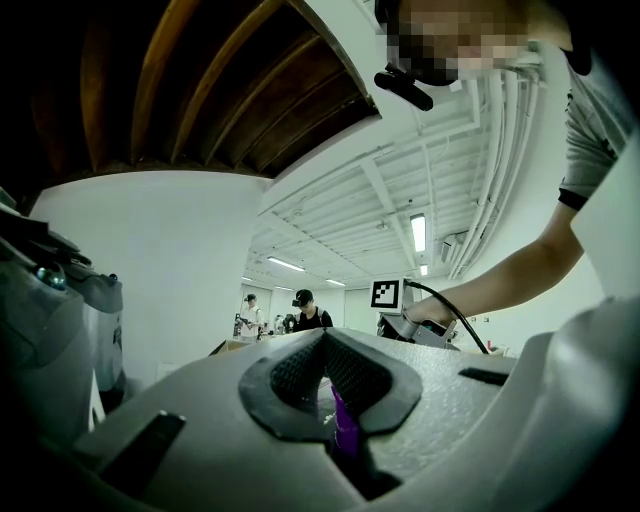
Given the point at column 267, row 211 and the point at column 348, row 222, return the one farther from the camera.
point at column 348, row 222
What is the depth value of the point at column 332, row 310 (feet)?
17.6
Order the point at column 436, row 232 and the point at column 428, row 311 by distance to the camera: which is closest?
point at column 428, row 311
Does the gap between the lens and the point at column 320, row 217 exceed 5 ft? Return a boolean.
True
The point at column 229, row 243 — depth (feet)?
4.1
